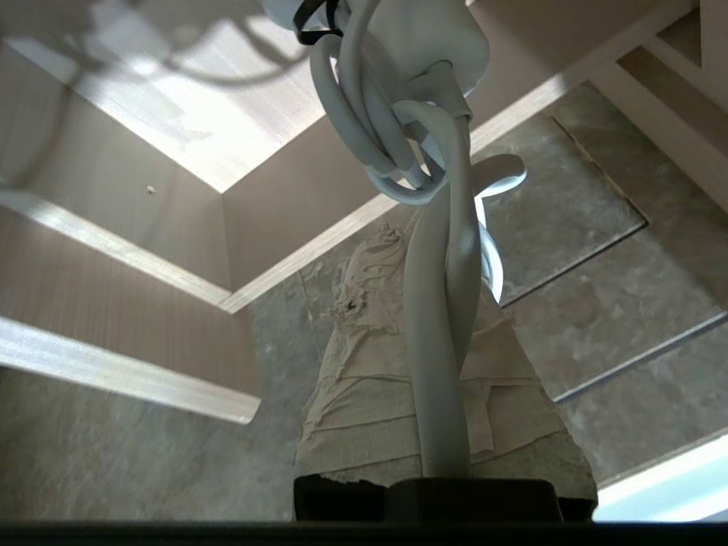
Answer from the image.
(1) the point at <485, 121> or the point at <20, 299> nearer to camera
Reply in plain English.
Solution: The nearer to the camera, of the point at <485, 121> and the point at <20, 299>, is the point at <20, 299>.
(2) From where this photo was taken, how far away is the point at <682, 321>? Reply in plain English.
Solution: The distance between the lens and the point at <682, 321> is 316 millimeters.
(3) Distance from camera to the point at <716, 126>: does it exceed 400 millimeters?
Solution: No.
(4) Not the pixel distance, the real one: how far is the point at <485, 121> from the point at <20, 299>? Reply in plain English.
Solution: The distance of the point at <485, 121> from the point at <20, 299> is about 303 millimeters.
